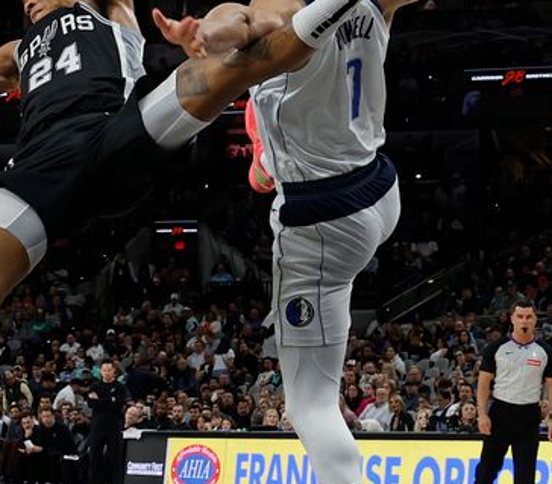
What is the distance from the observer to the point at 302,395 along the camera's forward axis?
579cm

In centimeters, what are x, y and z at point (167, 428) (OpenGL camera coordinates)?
(-160, -274, -2251)

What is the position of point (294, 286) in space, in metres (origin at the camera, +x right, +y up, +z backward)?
(0.07, -0.17, -5.83)

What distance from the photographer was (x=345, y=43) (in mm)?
5666

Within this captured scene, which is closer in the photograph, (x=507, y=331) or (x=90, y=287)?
(x=507, y=331)

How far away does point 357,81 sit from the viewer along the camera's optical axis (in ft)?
18.8

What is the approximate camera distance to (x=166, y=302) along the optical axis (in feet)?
113

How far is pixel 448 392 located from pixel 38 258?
1546cm

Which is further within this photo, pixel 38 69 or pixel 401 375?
pixel 401 375

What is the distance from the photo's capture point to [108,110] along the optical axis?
5.99m

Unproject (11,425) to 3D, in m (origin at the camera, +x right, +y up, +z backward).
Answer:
(-4.25, -2.95, -24.43)

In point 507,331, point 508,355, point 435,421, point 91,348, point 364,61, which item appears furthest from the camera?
point 91,348

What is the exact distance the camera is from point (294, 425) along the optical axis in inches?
234

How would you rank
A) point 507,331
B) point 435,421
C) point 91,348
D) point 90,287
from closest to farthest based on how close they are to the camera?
point 435,421 < point 507,331 < point 91,348 < point 90,287

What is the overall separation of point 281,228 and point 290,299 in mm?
292

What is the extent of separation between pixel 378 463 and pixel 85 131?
42.9ft

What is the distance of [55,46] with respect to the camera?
611 cm

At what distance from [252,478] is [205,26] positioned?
14.9 m

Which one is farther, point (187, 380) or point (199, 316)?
point (199, 316)

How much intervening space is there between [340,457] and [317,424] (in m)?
0.15

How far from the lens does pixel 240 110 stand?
39654 mm

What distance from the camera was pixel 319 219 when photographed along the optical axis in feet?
19.0

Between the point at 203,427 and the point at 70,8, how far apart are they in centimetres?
1582
